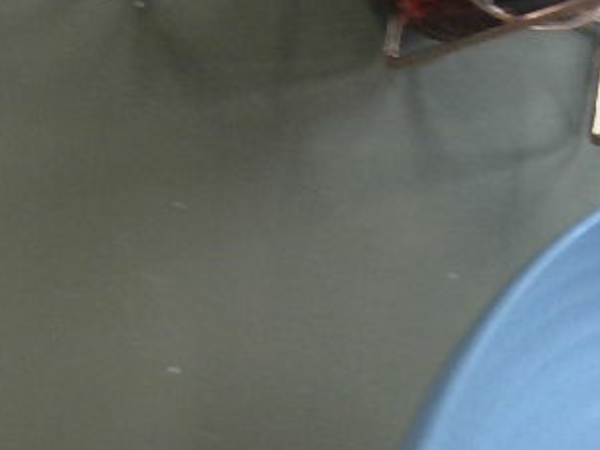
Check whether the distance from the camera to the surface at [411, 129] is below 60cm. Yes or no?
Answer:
yes
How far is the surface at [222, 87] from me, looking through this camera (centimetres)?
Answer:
26.5cm
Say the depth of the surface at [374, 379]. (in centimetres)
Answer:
28.4cm
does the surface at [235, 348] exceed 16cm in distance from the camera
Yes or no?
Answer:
yes
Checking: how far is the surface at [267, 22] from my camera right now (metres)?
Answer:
0.273m
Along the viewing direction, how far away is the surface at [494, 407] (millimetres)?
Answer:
187mm
